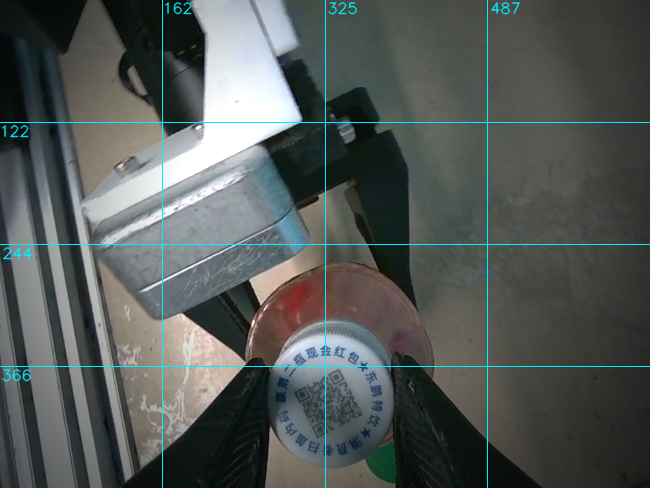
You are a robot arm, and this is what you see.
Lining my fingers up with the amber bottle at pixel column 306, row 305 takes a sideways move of 0.3 inches to the left.
